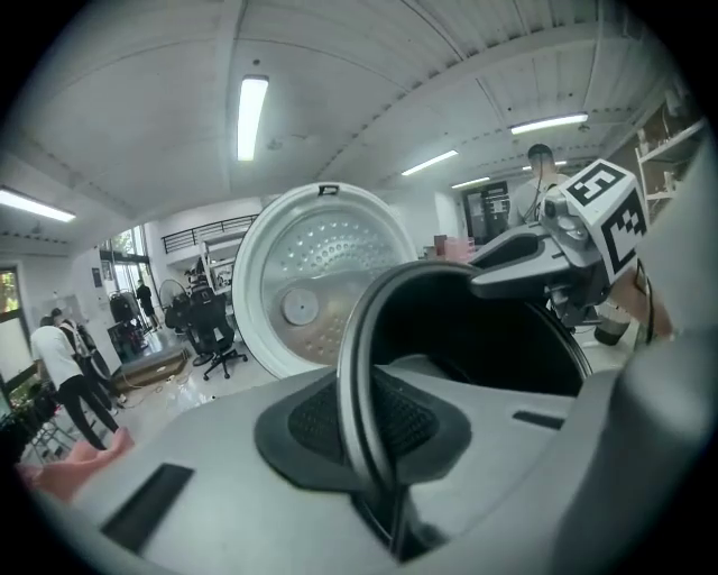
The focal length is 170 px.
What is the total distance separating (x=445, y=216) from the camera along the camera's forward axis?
4.96 meters

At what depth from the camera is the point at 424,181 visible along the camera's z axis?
15.065ft

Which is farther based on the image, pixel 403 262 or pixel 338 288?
pixel 403 262

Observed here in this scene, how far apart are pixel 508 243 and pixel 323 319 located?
0.25 m

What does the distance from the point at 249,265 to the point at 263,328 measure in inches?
2.64

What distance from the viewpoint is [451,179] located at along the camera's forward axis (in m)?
4.71

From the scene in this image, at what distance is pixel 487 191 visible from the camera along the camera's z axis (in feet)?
15.37

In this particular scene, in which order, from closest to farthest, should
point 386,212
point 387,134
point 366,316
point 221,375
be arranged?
point 366,316
point 386,212
point 221,375
point 387,134

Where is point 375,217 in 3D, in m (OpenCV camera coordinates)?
(0.022, -0.098, 0.239)

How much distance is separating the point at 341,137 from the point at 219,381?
385.8 cm

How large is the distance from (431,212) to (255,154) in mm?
4781

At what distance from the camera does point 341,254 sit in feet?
0.74

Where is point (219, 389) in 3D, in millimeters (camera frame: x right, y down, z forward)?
(-1692, 1266, 1505)

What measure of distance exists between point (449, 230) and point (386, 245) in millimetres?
5906

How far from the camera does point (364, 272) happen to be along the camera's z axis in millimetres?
244

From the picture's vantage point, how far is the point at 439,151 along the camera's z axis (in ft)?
9.69

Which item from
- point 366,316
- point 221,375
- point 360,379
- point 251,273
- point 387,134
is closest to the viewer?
point 360,379

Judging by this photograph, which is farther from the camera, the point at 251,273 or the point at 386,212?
the point at 386,212

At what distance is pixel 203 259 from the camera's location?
6.560ft

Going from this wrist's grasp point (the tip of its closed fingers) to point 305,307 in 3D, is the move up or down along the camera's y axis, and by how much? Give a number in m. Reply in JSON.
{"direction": "up", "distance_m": 0.027}

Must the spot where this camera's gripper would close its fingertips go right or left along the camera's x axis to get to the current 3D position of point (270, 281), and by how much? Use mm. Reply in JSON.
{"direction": "left", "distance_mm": 106}

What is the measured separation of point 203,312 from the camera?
5.068 feet

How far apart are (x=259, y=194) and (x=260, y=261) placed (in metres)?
3.73

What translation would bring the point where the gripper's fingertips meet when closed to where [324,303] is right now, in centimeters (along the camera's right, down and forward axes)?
(-5.2, -2.9, 10.1)

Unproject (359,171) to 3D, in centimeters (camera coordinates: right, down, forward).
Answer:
(-1.0, -259.3, 349.1)

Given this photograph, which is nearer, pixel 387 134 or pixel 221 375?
pixel 221 375

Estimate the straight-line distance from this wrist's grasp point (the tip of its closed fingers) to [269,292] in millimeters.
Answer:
133
